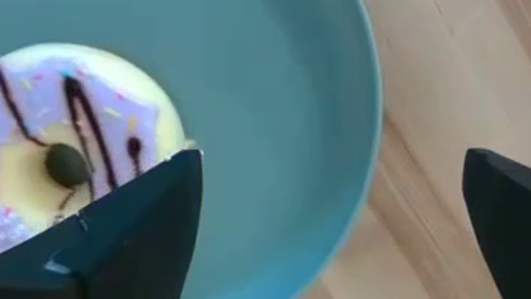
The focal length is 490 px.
(1) does the gripper need to shift right to line up with the white striped donut at pixel x=44, y=163
(yes/no)
Solution: No.
(2) Estimate how far from the lens the white striped donut at pixel x=44, y=163 is.
Solution: ~16.5 centimeters.
